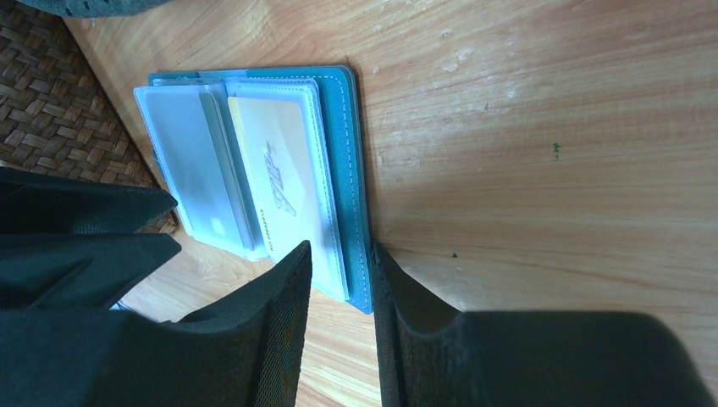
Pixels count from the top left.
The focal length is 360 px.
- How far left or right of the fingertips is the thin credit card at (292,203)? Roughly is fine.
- 22 mm to the left, more or less.
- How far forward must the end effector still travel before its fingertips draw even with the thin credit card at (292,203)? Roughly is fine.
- Approx. 21 mm.
